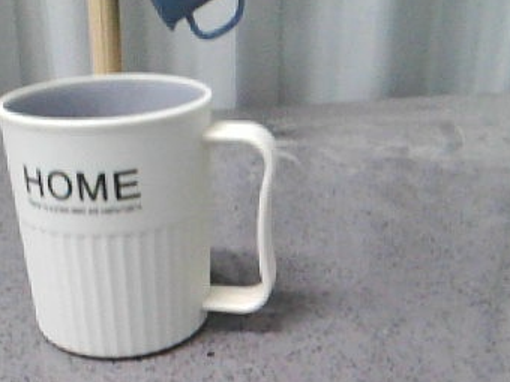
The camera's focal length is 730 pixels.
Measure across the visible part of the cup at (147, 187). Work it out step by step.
Real size ~ 11.4 cm
Endpoints: (126, 74), (178, 345)
Size in the image = sqrt((178 - 126)**2 + (345 - 74)**2) = 276 px
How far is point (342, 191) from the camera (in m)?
0.455
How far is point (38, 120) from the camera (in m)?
0.242
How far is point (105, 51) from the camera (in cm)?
48.9
